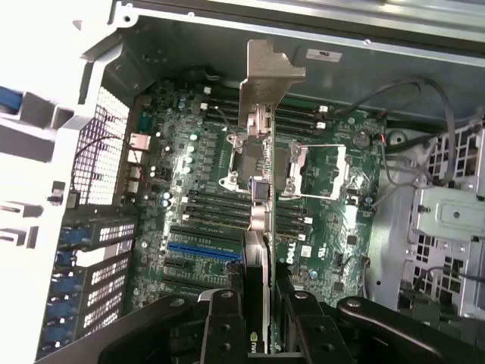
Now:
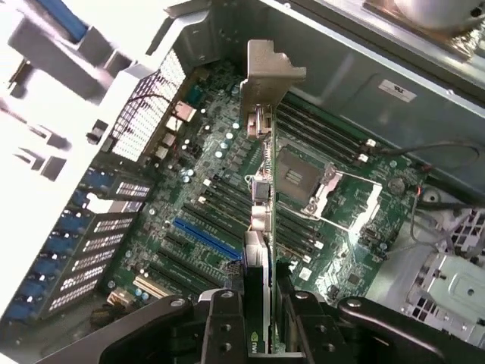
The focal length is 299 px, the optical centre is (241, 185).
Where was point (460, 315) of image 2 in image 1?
[456, 239]
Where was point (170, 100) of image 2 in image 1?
[122, 136]
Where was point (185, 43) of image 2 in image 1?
[114, 79]
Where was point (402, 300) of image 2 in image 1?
[404, 242]
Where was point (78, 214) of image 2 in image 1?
[70, 274]
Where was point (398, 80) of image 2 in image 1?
[319, 46]
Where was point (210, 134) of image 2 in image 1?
[173, 154]
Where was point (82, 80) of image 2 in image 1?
[34, 145]
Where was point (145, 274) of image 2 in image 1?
hidden
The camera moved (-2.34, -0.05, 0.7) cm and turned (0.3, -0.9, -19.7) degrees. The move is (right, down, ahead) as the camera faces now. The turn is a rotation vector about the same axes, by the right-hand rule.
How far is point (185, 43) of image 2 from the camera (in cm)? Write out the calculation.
Match in image 1: (114, 79)
Lens distortion: small
Corrected for the turn = (114, 79) rotated by (-0.3, 0.9, 19.7) degrees = (162, 46)
Disparity in x = 162 − 185 = -23 px
Pixels from centre = 162 − 241 = -79 px
Depth = (focal length × move right − pixels from centre × move ahead) / disparity = (299 × (-2.34) − (-79) × 0.7) / (-23) = (-699.66 − (-55.3)) / (-23) = -644.36 / (-23) = 28.0 cm
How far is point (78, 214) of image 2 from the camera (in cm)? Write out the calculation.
Match in image 1: (70, 274)
Lens distortion: small
Corrected for the turn = (70, 274) rotated by (-0.3, 0.9, 19.7) degrees = (56, 213)
Disparity in x = 56 − 78 = -22 px
Pixels from centre = 56 − 241 = -185 px
Depth = (focal length × move right − pixels from centre × move ahead) / disparity = (299 × (-2.34) − (-185) × 0.7) / (-22) = (-699.66 − (-129.5)) / (-22) = -570.16 / (-22) = 25.9 cm
